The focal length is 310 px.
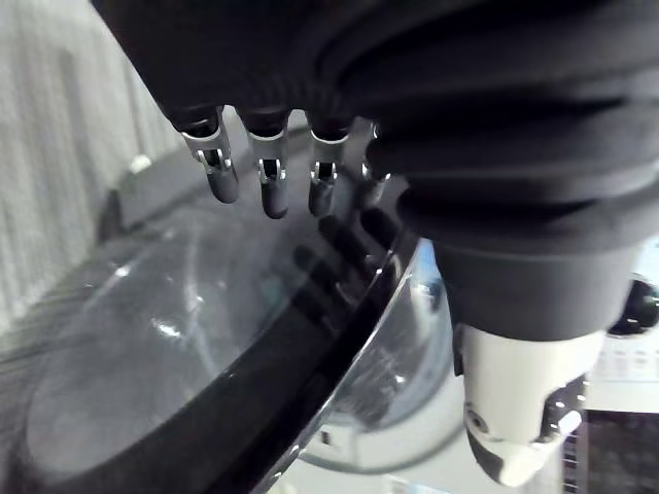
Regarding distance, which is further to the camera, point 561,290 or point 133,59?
point 133,59

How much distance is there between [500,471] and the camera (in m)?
0.102

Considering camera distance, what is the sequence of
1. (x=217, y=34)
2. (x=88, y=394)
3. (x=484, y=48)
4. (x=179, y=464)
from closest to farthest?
(x=484, y=48) → (x=217, y=34) → (x=179, y=464) → (x=88, y=394)

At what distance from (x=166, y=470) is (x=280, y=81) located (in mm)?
136

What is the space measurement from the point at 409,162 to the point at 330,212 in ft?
0.414

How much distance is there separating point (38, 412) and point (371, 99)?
20.3 centimetres

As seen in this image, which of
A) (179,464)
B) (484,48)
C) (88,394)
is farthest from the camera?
(88,394)

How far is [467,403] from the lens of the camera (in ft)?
0.338

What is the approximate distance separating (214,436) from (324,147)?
0.495ft

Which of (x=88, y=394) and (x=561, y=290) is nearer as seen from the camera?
(x=561, y=290)

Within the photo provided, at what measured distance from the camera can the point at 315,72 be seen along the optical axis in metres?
0.073

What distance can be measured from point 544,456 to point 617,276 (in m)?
0.065

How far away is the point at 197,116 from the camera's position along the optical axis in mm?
117

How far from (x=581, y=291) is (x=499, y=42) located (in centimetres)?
4.4

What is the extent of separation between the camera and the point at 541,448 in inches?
3.41

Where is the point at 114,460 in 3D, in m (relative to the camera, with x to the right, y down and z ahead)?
(-0.099, 0.091, 0.139)

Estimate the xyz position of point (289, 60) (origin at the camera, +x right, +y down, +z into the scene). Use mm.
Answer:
(-11, -46, 73)

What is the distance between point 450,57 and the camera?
0.158ft

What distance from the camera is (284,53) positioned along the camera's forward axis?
0.072 m

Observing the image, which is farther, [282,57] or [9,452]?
[9,452]

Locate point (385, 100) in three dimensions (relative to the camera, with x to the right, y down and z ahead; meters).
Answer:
(0.009, -0.030, 0.060)

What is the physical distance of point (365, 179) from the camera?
209mm

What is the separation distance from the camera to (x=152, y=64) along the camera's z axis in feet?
0.269
